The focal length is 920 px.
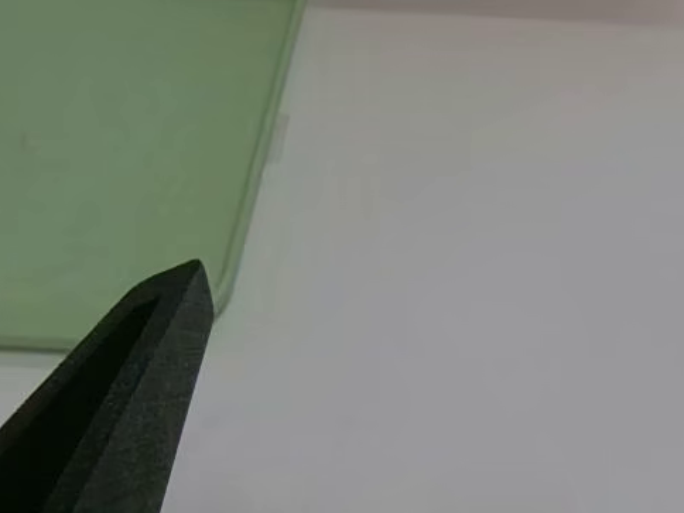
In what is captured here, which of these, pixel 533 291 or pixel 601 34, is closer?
pixel 533 291

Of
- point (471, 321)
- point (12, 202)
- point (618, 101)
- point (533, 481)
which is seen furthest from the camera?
point (618, 101)

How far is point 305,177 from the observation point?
0.395 m

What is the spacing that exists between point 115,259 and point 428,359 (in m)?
0.128

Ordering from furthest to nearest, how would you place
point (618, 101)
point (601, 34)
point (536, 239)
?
point (601, 34) > point (618, 101) > point (536, 239)

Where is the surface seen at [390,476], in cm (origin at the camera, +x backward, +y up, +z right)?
(-30.0, -7.3, 1.7)

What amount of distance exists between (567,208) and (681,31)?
0.145 m

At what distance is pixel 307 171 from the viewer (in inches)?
15.67

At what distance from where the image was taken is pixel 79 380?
9.7 centimetres

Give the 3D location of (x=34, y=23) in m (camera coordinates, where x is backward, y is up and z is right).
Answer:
(-0.471, 0.109, -0.143)

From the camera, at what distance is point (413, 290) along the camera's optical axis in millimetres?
351

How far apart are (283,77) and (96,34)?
9.5cm

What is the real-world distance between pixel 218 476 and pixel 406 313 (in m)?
0.091

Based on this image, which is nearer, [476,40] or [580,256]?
[580,256]

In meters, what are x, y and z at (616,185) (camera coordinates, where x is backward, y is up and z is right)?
(-0.382, 0.030, 0.118)

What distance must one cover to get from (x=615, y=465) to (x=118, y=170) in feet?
0.771

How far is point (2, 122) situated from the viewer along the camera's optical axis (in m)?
0.424

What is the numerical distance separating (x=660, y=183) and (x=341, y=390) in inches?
6.63

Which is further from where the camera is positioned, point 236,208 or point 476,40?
point 476,40

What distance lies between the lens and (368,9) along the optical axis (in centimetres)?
47.3

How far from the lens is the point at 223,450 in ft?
1.021

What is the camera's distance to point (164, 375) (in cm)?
10.6

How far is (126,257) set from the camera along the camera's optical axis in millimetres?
368
